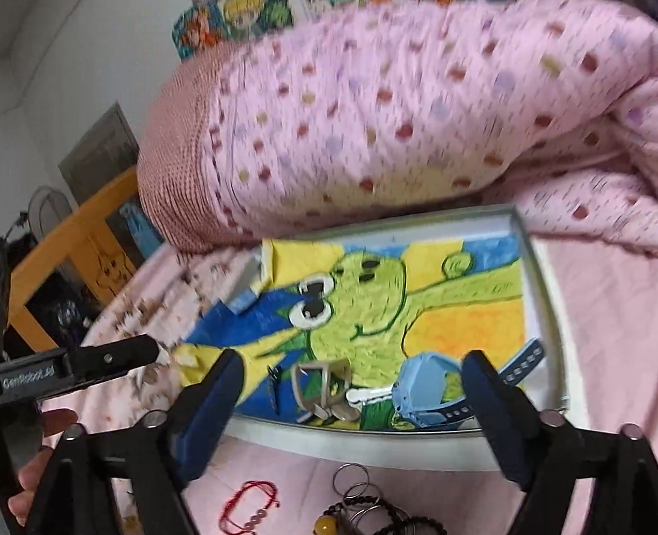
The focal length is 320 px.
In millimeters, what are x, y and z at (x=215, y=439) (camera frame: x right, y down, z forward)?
(-35, 51, 81)

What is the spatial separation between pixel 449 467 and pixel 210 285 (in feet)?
1.454

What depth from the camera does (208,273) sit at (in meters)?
0.540

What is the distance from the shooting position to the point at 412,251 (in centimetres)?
36.8

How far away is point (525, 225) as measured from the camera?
0.925ft

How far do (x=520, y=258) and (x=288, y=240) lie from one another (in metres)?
0.298

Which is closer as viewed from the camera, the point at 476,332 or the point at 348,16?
the point at 476,332

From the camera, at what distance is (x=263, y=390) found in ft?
0.990

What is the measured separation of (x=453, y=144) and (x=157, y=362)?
0.446m

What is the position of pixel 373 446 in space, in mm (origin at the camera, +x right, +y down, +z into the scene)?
(33, 140, 220)

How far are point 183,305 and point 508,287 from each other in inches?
18.42

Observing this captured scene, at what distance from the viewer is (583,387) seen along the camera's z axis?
0.566ft

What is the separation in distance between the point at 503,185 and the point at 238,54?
50.4 cm

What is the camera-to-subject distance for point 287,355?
327 mm

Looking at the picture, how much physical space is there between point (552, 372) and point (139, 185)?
698 millimetres

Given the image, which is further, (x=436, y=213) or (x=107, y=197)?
(x=107, y=197)

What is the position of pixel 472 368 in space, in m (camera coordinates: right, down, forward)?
(0.048, 0.034, 0.096)

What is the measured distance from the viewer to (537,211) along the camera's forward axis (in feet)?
0.979

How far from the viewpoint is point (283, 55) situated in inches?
15.57

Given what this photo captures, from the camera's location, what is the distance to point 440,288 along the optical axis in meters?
0.312

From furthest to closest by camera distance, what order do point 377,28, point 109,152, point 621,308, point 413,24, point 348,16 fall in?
1. point 109,152
2. point 348,16
3. point 377,28
4. point 413,24
5. point 621,308

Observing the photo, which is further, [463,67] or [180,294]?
[180,294]

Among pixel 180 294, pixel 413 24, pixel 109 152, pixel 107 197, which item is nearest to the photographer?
pixel 413 24
